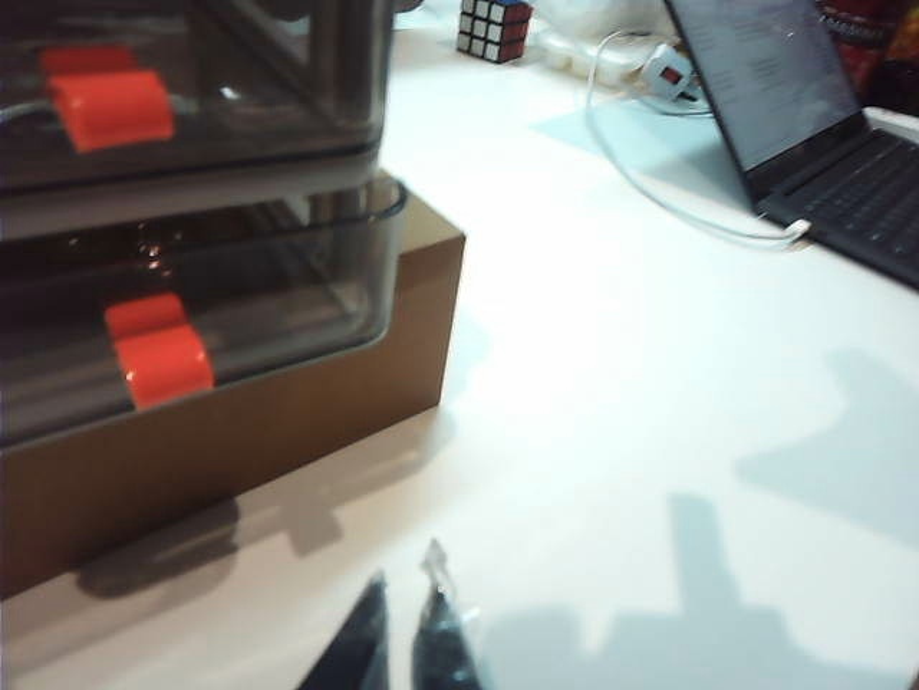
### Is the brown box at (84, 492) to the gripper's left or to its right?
left

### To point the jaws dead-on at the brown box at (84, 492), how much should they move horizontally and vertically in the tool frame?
left by 0.116 m / down by 0.064 m

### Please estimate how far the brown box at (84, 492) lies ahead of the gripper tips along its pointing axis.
0.096 m

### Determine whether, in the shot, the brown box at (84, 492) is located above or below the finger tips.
above

